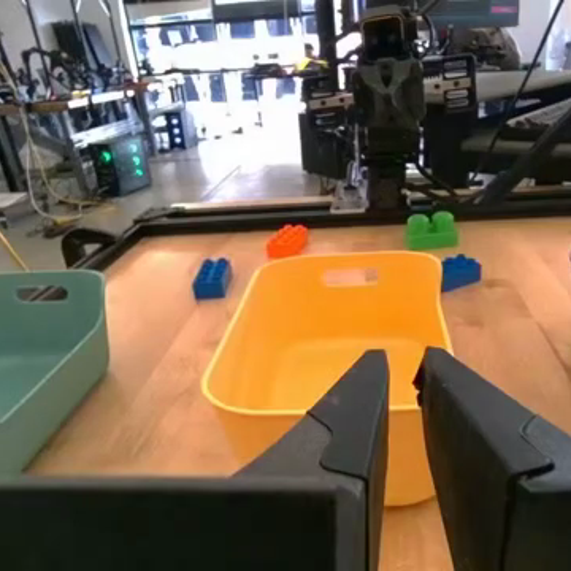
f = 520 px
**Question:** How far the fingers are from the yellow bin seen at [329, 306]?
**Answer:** 32.3 cm.

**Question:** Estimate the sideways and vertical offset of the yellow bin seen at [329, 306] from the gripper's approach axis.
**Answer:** 3.4 cm to the left, 10.4 cm down.

